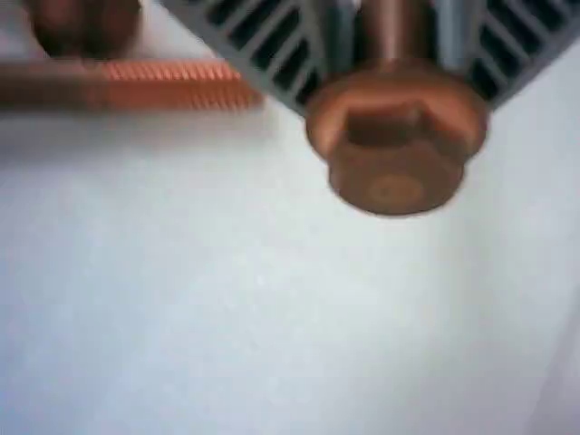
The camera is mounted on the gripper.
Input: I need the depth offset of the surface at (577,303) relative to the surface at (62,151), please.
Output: Roughly 3.5 cm.
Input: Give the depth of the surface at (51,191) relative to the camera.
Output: Roughly 18.6 cm.
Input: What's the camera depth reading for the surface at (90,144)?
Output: Roughly 17.9 cm.
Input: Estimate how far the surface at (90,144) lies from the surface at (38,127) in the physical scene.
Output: Roughly 2.2 cm.
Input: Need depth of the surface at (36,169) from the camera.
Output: Roughly 18.3 cm.
